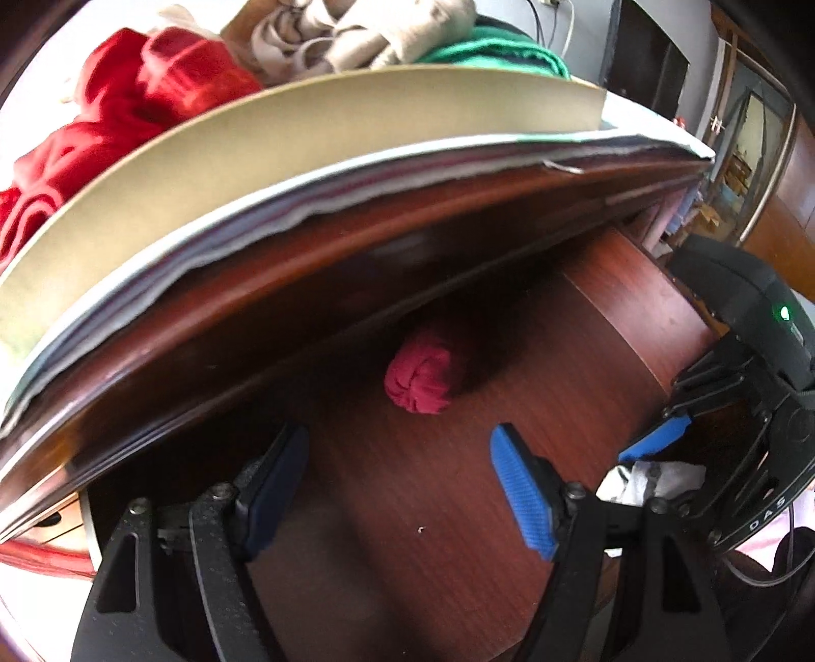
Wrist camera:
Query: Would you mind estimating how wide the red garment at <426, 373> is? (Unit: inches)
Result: Probably around 1.6 in.
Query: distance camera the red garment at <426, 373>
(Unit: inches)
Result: 6.4 in.
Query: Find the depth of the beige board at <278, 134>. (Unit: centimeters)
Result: I'd estimate 5.9 cm.
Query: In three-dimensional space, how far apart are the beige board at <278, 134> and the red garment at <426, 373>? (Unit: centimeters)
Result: Best guess: 12.9 cm.
